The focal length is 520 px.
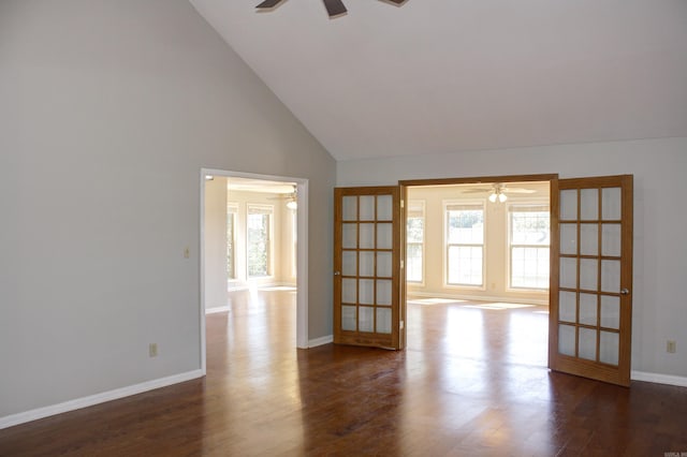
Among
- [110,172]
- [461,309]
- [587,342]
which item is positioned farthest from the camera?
[461,309]

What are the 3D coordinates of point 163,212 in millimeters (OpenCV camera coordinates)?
(-1669, -144, 4828)

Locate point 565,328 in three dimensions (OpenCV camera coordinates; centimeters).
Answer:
(231, 105, 542)

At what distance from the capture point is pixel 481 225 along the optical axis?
11.0 meters

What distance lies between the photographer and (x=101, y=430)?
3773 mm

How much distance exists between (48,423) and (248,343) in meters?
2.86

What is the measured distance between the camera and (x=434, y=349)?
6.37 meters

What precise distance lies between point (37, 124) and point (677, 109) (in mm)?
5374

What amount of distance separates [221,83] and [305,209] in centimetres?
184

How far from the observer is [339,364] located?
5641mm

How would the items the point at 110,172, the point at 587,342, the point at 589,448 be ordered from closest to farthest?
the point at 589,448
the point at 110,172
the point at 587,342

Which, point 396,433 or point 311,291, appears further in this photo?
point 311,291

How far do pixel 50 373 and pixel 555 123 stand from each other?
199 inches

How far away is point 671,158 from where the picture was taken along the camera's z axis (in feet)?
16.2

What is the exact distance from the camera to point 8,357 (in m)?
3.83

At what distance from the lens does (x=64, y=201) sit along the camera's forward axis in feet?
13.6

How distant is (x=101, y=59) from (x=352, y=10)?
218 centimetres

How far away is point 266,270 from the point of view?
1338 centimetres

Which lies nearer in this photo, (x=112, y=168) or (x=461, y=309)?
(x=112, y=168)

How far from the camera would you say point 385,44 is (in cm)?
481

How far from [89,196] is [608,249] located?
4771 mm

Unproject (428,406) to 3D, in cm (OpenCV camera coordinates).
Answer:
(70, 147, 429)

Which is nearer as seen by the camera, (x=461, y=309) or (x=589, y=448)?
(x=589, y=448)
